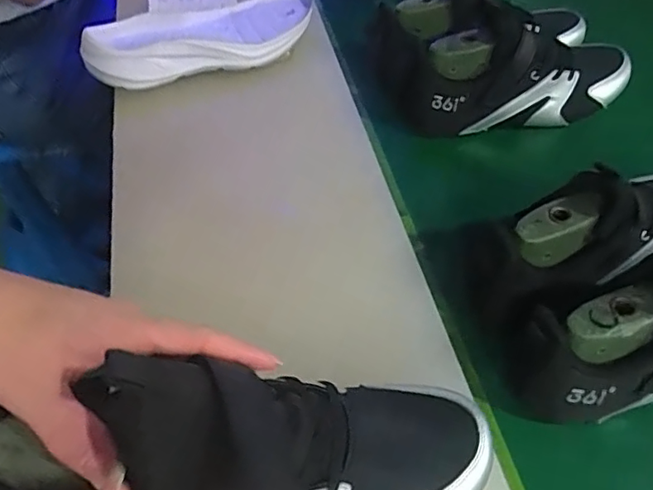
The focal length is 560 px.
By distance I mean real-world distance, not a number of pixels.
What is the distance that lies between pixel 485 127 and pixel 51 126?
0.651m

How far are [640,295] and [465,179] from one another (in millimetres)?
237

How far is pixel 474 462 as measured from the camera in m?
0.305

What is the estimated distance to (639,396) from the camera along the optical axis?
38.2 centimetres

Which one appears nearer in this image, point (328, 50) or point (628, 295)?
point (628, 295)

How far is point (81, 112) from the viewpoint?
87.6 centimetres

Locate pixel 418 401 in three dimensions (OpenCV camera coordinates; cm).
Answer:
(5.6, 9.4, 33.3)

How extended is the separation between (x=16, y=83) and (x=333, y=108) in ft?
1.753

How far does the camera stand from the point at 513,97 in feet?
1.882

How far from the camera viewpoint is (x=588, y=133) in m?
0.612

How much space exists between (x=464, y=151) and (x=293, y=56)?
0.721ft

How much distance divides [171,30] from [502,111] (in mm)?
359

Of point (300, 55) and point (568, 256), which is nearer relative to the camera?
point (568, 256)

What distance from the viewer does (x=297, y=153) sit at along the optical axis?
53.0cm

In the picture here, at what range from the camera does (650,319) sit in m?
0.349

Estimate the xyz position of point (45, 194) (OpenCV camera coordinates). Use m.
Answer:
(-0.482, -0.088, 1.006)

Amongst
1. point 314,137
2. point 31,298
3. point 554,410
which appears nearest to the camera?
point 31,298

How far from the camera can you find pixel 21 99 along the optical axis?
0.858 meters

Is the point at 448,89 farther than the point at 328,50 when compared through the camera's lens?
No

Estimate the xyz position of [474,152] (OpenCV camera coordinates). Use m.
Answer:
(0.170, -0.106, 0.626)

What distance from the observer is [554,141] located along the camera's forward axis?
2.027 feet

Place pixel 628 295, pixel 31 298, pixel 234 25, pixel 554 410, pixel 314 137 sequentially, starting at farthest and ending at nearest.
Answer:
pixel 234 25, pixel 314 137, pixel 554 410, pixel 628 295, pixel 31 298

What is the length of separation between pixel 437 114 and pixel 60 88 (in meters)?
0.576
